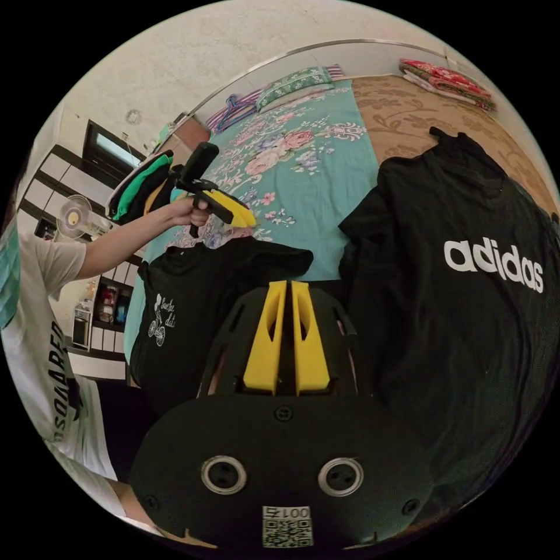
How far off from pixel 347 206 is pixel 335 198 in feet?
0.135

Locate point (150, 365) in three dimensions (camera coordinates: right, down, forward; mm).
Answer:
(-546, 337, 499)

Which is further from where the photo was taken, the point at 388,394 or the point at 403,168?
the point at 403,168

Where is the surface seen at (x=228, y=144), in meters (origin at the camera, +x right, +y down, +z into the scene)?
(-0.376, -0.995, 0.881)

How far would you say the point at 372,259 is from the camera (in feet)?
0.732

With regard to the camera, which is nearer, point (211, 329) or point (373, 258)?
point (373, 258)

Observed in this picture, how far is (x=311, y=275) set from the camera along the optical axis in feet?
1.046

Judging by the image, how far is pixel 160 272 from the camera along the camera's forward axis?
25.12 inches

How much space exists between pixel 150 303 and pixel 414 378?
949 millimetres

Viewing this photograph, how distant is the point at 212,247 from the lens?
1.648 feet

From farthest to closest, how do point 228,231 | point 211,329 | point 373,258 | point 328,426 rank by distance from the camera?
point 228,231 → point 211,329 → point 373,258 → point 328,426

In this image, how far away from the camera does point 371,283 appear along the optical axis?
0.205 meters

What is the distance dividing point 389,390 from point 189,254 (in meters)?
0.663

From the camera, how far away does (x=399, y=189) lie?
0.242 metres

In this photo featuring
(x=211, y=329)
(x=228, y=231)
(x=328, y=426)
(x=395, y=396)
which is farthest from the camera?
(x=228, y=231)

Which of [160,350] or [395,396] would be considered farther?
[160,350]

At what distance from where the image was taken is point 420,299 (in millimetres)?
149

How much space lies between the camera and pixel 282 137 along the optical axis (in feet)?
1.819

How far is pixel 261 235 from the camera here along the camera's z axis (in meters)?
0.410

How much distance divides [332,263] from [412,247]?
15.0cm

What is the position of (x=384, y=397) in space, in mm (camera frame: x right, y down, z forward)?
(120, 133, 142)

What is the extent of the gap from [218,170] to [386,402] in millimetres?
1079

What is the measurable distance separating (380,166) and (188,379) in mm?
751
